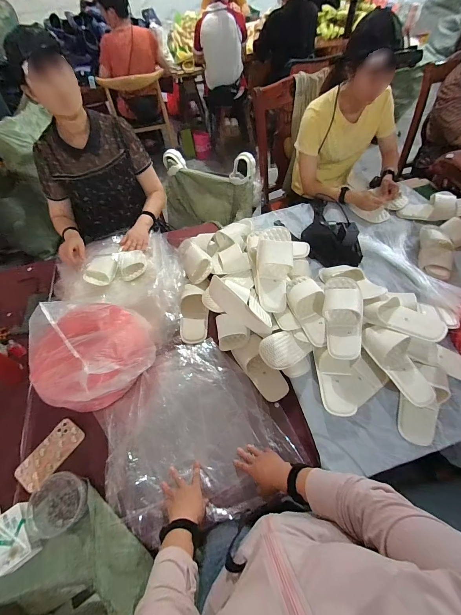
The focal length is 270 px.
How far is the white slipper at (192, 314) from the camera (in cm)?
90.7
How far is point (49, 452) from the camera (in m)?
0.71
